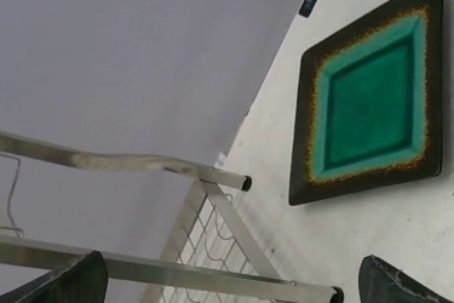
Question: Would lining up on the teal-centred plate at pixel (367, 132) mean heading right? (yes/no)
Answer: Yes.

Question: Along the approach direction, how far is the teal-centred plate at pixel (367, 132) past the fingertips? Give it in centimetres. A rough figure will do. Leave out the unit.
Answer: 31

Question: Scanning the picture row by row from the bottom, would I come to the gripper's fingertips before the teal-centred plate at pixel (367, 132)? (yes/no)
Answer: Yes.

